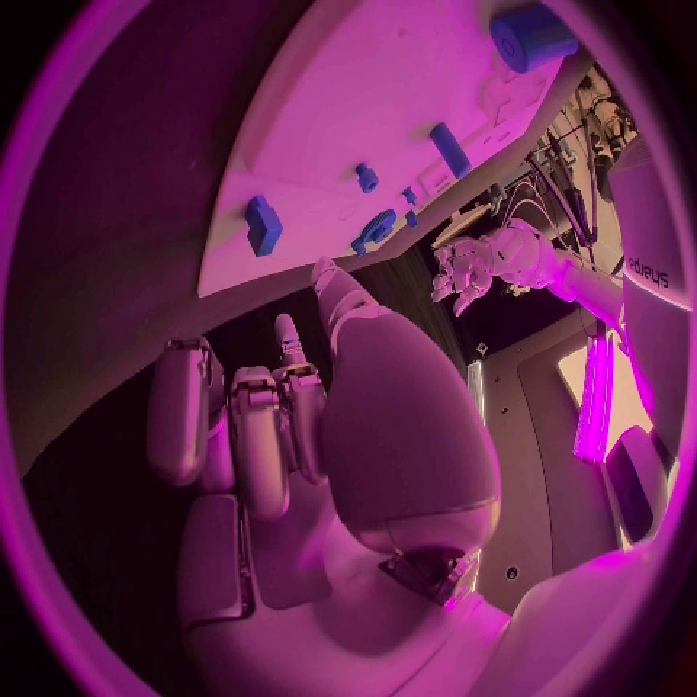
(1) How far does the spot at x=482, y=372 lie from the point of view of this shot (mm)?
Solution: 2547 millimetres
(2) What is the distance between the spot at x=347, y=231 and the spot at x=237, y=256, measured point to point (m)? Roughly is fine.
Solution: 0.15 metres
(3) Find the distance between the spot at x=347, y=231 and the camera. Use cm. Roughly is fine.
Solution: 24 centimetres
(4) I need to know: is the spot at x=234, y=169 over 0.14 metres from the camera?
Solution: no
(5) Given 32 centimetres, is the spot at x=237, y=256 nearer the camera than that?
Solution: yes
